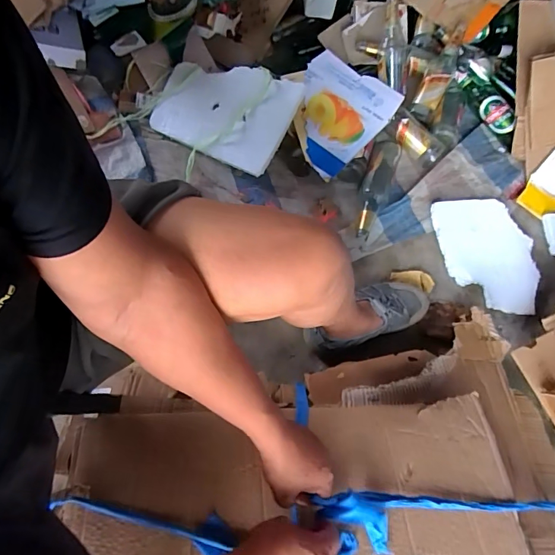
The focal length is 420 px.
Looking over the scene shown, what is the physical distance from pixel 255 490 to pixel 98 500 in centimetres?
22.4

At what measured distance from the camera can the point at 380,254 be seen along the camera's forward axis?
3.215ft

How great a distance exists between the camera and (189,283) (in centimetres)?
37.7

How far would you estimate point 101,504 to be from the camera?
22.95 inches

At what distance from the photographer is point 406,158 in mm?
1076

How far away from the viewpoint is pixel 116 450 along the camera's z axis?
63.1 cm

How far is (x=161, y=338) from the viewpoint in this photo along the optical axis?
36.9 centimetres

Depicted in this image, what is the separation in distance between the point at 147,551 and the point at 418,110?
111.3cm

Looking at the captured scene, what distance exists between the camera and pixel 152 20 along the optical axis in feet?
3.927

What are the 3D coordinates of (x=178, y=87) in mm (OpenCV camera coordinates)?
(-274, -523, 1114)

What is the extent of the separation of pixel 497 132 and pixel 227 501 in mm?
1080

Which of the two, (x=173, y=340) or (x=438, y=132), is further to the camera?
(x=438, y=132)

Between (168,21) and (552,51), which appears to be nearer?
(552,51)

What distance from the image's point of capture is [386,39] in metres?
1.042

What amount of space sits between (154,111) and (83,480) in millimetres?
918

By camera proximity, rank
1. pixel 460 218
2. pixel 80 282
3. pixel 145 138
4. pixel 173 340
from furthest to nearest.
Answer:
pixel 145 138 > pixel 460 218 > pixel 173 340 > pixel 80 282

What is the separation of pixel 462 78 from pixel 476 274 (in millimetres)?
551

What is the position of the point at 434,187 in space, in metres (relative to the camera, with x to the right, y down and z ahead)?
(0.385, -0.223, 1.044)

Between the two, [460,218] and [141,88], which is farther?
[141,88]

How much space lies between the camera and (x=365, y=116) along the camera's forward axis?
1036mm

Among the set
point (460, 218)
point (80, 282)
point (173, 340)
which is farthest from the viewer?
point (460, 218)

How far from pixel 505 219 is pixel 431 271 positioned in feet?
0.732

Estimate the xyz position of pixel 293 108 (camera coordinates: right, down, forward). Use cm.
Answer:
(3.8, -42.0, 102.2)
